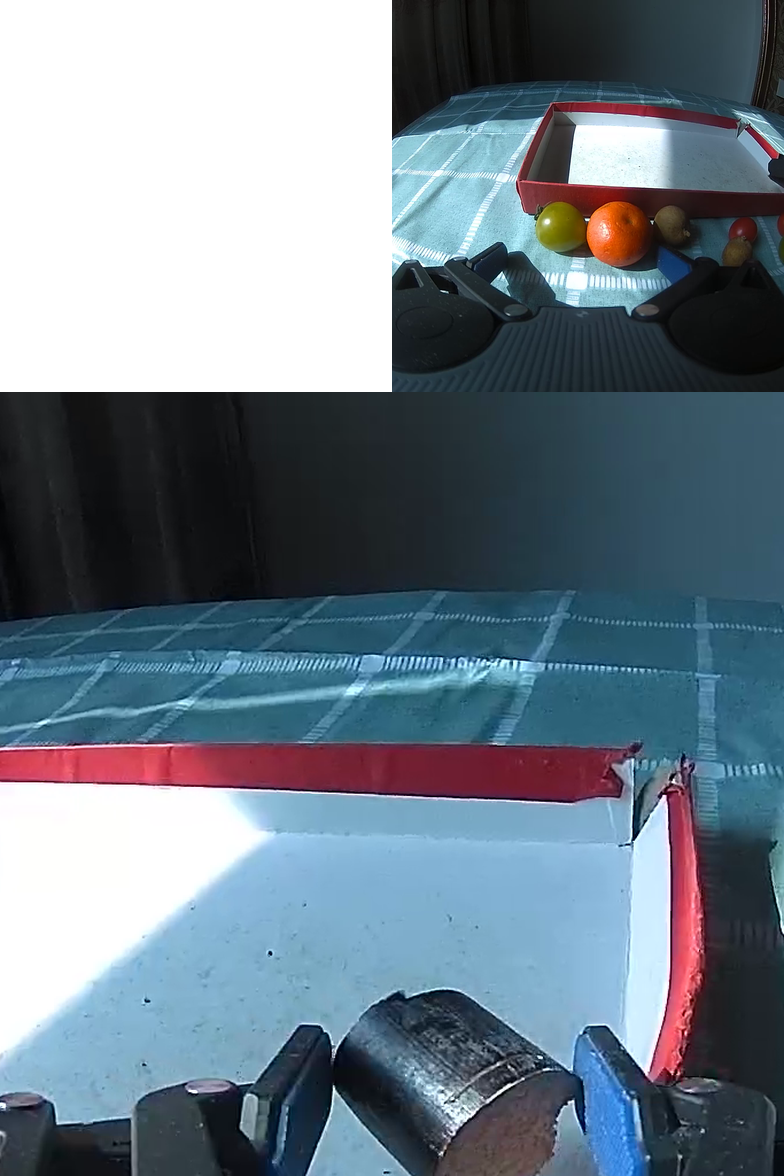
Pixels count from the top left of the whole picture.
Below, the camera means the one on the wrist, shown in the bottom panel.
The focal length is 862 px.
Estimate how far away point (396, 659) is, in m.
0.46
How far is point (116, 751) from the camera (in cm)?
32.3
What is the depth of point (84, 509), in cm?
102.9
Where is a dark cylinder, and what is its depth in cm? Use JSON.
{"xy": [451, 1122], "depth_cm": 11.9}
